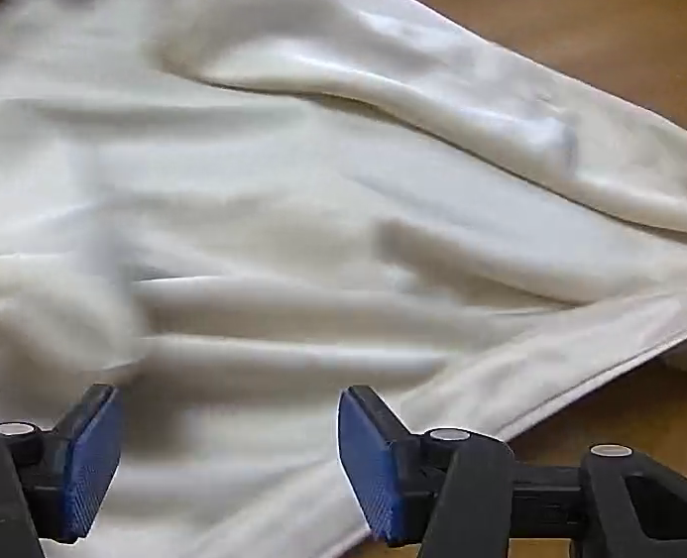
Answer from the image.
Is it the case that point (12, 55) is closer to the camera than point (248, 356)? no
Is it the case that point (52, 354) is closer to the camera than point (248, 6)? yes
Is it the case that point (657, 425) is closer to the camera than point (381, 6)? yes
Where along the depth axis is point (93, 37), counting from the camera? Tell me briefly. Looks like 33.4 cm.
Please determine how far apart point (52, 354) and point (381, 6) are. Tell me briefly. Straight line: 32.6 cm.
